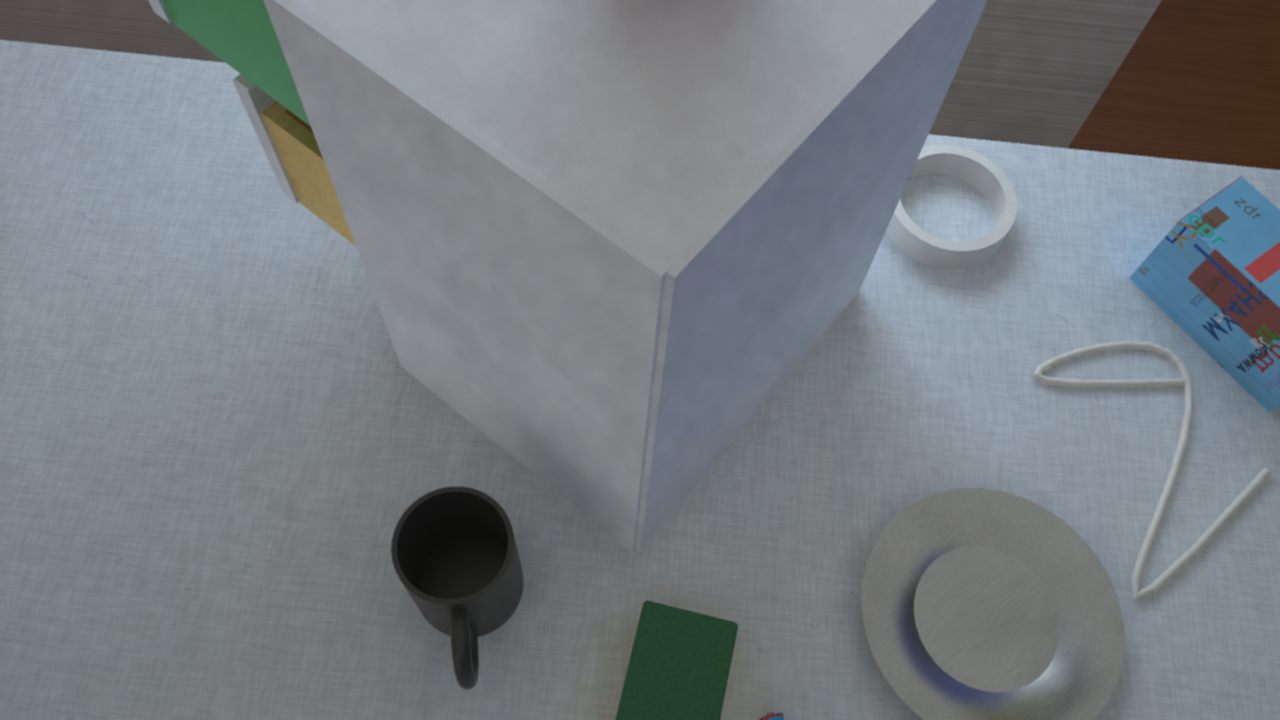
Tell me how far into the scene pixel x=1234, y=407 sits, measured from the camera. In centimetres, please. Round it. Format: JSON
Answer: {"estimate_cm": 71}
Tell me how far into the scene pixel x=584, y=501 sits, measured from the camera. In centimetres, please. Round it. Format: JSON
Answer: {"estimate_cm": 64}
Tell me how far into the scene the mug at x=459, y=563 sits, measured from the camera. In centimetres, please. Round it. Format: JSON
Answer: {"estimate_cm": 64}
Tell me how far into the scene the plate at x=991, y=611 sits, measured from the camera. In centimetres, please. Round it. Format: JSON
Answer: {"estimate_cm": 64}
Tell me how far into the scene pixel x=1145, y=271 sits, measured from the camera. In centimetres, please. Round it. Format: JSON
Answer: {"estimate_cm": 74}
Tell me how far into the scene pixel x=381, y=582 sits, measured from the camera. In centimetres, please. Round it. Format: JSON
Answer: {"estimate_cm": 64}
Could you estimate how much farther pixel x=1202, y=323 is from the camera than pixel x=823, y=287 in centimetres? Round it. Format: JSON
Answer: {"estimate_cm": 11}
